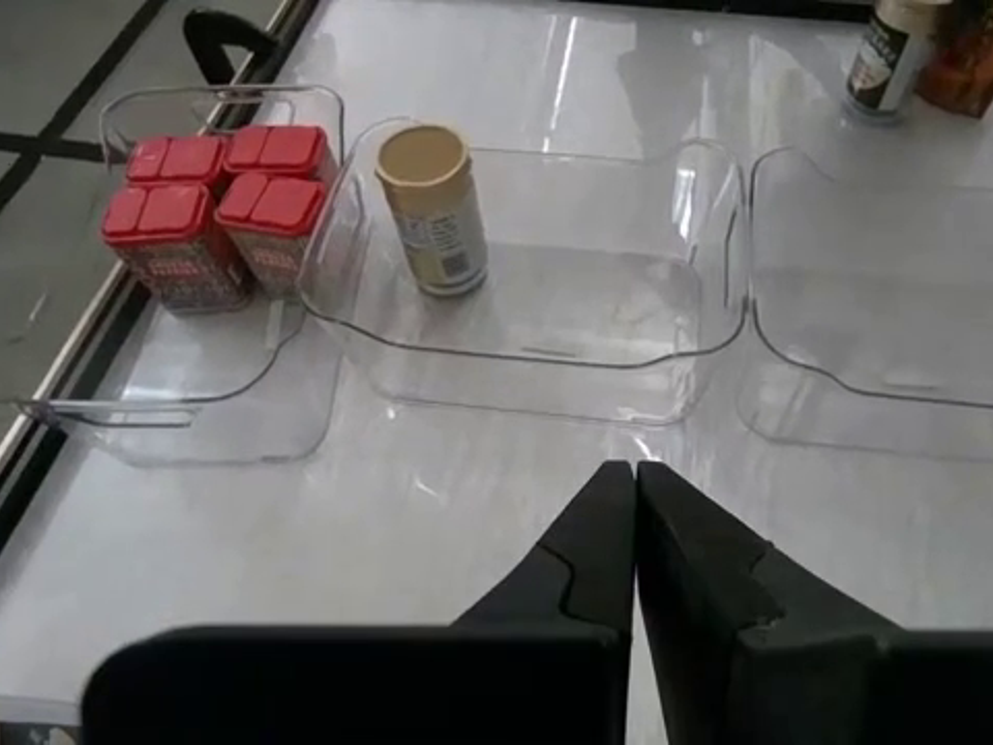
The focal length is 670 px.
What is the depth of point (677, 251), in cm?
52.5
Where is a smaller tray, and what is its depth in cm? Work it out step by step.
Position in the image: (584, 338)
Edge pixels: (308, 256), (746, 287)
Size in the image = sqrt((746 - 308)^2 + (287 - 256)^2) = 439 px
Actual size ≈ 31.0 cm
Depth = focal length * actual size / size in the image = 670 * 31.0 / 439 = 47.3 cm
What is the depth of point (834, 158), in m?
0.577
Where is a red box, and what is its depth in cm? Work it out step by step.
Position in the image: (162, 230)
Edge pixels: (142, 186), (201, 309)
Size in the image = sqrt((201 - 142)^2 + (309 - 186)^2) = 136 px
Actual size ≈ 9.1 cm
Depth = focal length * actual size / size in the image = 670 * 9.1 / 136 = 44.8 cm
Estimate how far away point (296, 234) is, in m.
0.432
